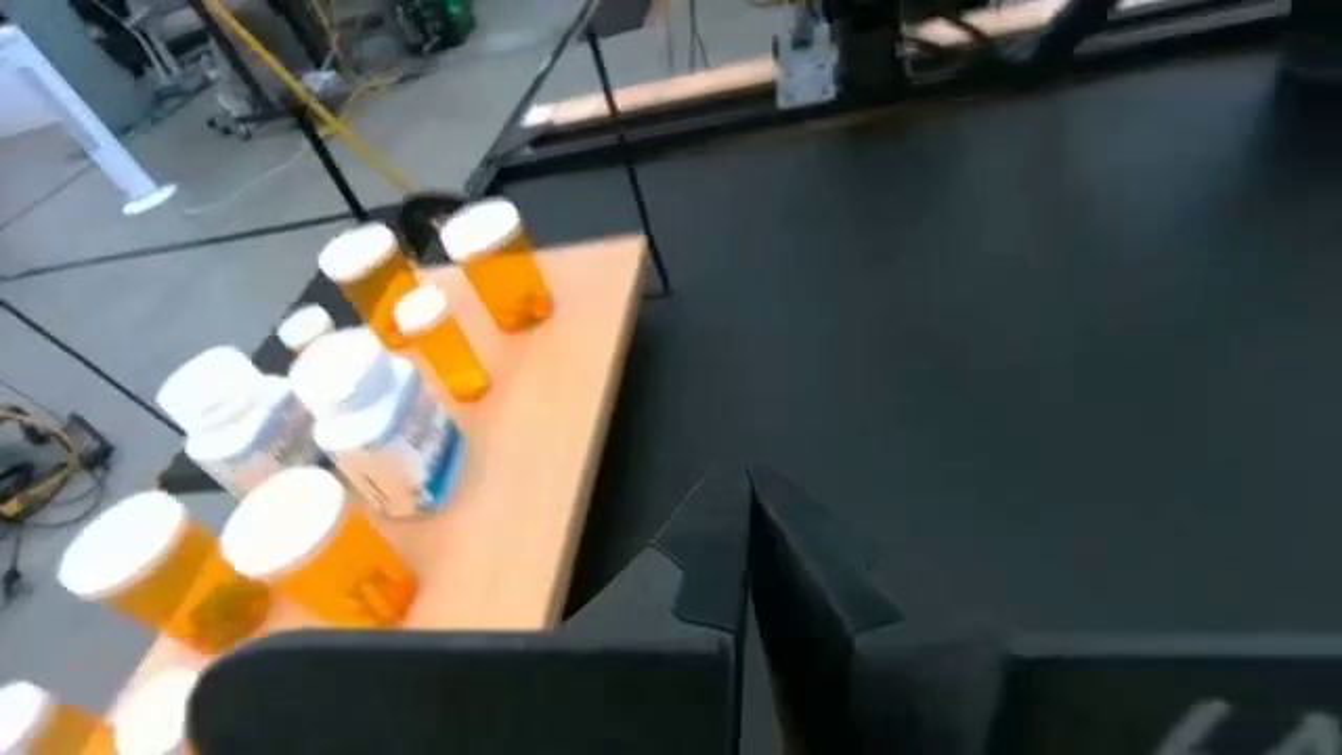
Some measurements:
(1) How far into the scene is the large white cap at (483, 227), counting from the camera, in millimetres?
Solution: 383 mm.
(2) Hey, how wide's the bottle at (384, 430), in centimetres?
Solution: 5.1 cm.
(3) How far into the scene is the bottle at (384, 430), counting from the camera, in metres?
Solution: 0.291 m.
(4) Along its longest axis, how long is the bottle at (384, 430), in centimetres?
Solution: 9.4 cm.
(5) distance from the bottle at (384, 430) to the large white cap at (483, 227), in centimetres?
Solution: 14.3 cm.
